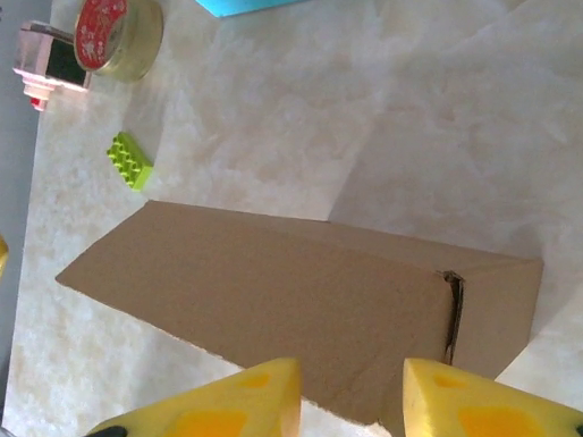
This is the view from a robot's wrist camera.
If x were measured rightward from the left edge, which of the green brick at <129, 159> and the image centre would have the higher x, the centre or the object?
The centre
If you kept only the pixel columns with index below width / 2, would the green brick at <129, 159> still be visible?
Yes
